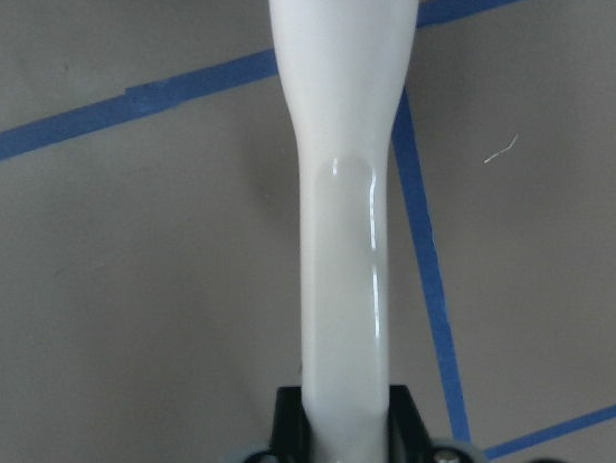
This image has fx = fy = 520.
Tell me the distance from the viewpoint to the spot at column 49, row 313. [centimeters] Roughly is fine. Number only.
23
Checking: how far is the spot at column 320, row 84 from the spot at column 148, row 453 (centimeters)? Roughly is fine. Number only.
23
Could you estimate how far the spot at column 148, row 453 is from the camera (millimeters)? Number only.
265
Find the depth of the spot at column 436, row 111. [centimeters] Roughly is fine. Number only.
22
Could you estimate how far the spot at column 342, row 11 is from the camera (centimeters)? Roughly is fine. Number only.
11
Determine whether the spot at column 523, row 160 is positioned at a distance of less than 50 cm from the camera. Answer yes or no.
yes
